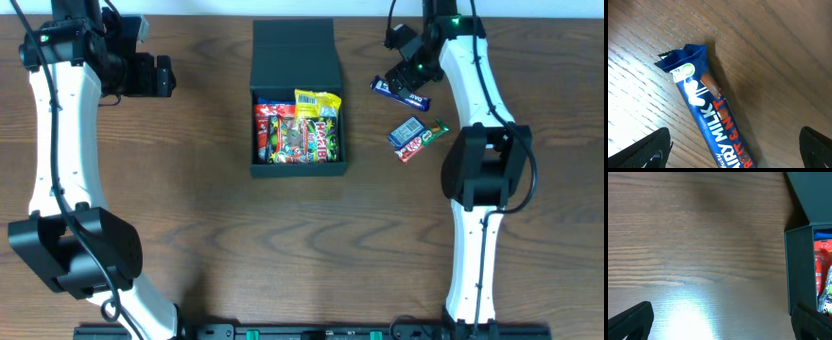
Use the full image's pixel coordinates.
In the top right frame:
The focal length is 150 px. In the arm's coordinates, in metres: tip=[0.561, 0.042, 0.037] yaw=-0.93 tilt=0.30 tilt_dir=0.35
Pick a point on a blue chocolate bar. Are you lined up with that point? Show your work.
Blue chocolate bar: pixel (709, 116)
Going straight down, the gripper lands at: (729, 121)
Offset right in the picture ≈ -0.016 m
Offset up in the picture ≈ 0.006 m
Picture right, in the arm's axes = (cos(yaw), sin(yaw)) = (cos(-0.93), sin(-0.93)) = (0.598, -0.802)
Picture up, in the arm's axes = (-sin(yaw), cos(yaw)) = (0.802, 0.598)
Move = offset right × picture right + offset up × picture up = -0.016 × (0.598, -0.802) + 0.006 × (0.802, 0.598) = (-0.005, 0.016) m
New position = tip + move = (0.561, 0.042) + (-0.005, 0.016) = (0.556, 0.058) m
Distance to move = √((-0.005)² + 0.016²) = 0.017 m
Lined up (within 0.02 m)? 0.017 < 0.02, so yes
